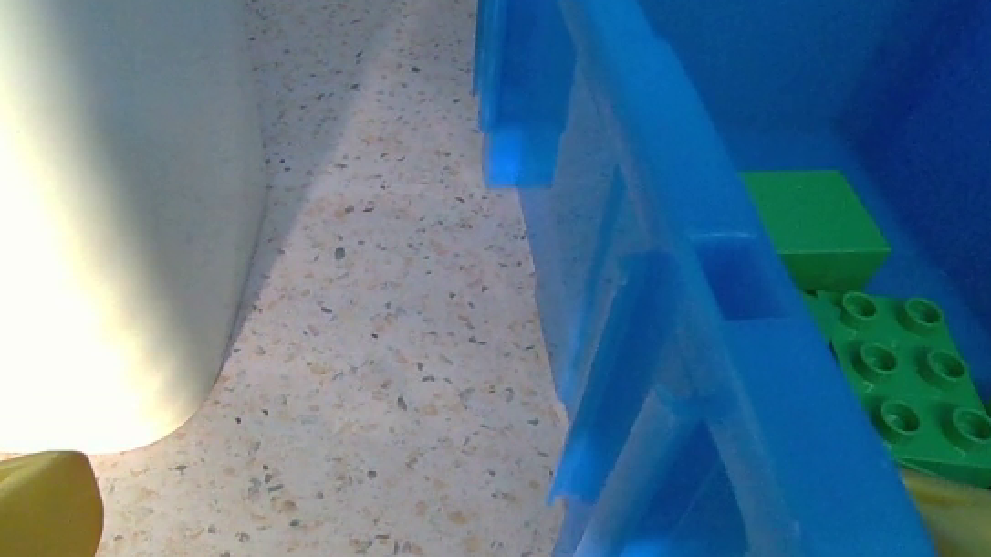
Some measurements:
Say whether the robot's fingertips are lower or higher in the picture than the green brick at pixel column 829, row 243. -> lower
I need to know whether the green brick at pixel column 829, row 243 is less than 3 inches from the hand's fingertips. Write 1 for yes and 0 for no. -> 0
